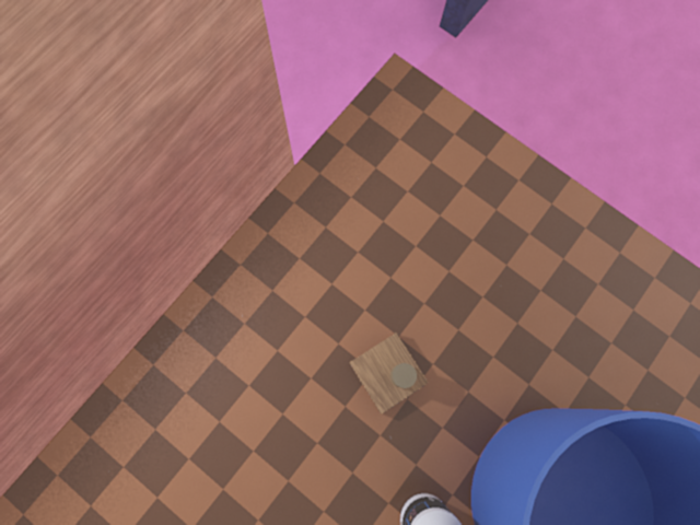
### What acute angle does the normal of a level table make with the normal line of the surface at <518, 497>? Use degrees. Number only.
89

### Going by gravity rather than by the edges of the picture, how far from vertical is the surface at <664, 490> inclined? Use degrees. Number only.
2

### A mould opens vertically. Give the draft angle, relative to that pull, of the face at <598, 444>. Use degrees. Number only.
90

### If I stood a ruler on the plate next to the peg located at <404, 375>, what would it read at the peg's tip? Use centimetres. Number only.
2.5

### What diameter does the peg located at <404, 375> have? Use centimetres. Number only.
2.6

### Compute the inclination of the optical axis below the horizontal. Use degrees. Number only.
77

